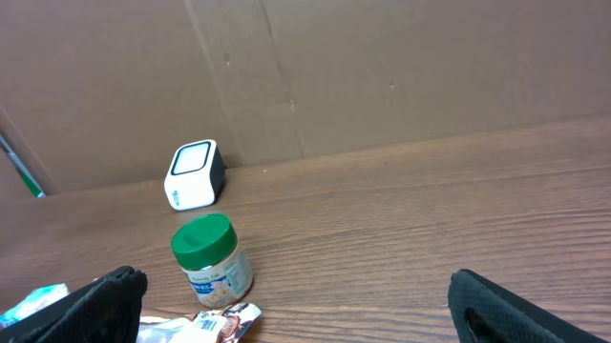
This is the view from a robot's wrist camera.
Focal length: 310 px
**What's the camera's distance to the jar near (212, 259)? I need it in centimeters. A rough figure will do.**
31 cm

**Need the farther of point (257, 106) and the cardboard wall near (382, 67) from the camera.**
Point (257, 106)

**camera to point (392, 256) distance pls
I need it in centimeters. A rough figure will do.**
35 cm

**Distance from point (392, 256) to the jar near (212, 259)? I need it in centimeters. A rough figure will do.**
19 cm

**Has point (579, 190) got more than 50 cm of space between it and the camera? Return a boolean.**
False

